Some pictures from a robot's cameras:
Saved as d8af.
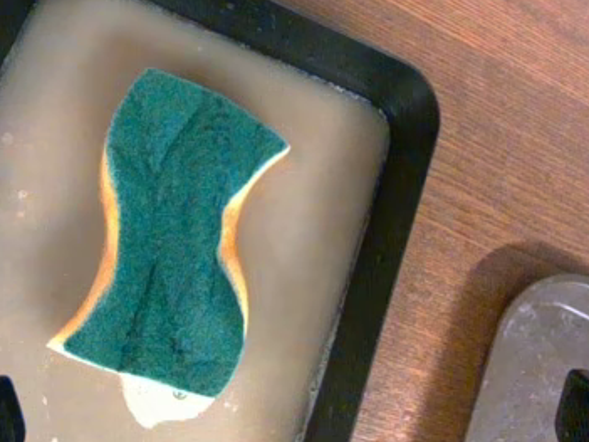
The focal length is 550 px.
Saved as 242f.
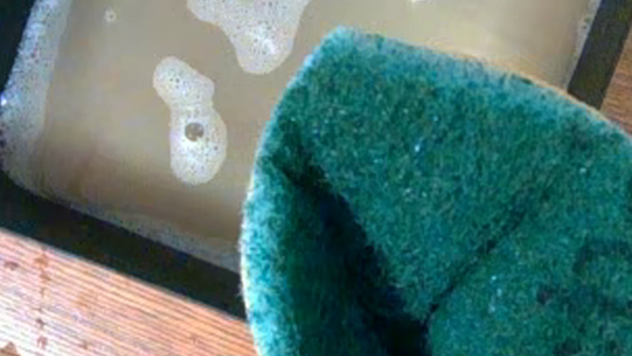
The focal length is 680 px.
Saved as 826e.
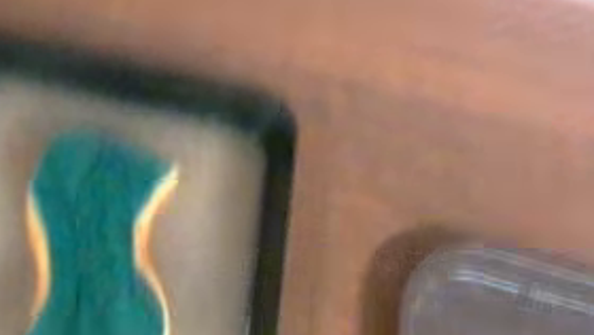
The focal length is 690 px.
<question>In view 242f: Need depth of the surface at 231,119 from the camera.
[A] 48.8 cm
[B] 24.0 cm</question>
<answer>[B] 24.0 cm</answer>
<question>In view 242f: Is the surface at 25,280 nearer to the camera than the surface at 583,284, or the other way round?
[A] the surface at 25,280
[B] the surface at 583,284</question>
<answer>[B] the surface at 583,284</answer>
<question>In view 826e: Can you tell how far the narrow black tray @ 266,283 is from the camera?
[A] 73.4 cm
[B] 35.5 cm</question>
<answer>[B] 35.5 cm</answer>
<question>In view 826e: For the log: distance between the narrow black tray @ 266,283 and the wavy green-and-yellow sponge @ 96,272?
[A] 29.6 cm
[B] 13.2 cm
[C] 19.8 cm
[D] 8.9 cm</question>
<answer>[D] 8.9 cm</answer>
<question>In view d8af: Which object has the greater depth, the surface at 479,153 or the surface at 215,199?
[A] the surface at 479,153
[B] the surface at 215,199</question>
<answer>[A] the surface at 479,153</answer>
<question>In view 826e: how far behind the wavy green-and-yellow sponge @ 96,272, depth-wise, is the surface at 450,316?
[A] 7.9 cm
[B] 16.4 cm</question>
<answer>[A] 7.9 cm</answer>
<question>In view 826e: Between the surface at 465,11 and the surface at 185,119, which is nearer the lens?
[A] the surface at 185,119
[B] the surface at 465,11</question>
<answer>[A] the surface at 185,119</answer>
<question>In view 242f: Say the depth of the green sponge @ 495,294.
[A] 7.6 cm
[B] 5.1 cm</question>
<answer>[A] 7.6 cm</answer>
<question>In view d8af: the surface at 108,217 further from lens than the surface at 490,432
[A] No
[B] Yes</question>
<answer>[A] No</answer>
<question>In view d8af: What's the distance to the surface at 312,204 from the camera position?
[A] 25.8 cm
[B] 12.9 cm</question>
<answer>[A] 25.8 cm</answer>
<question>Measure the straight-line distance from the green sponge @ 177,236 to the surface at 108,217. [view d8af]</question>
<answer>2.7 cm</answer>
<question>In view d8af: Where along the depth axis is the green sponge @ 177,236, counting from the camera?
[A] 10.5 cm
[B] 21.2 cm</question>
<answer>[B] 21.2 cm</answer>
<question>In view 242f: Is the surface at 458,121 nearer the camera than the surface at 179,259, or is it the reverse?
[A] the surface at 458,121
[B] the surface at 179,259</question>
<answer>[A] the surface at 458,121</answer>
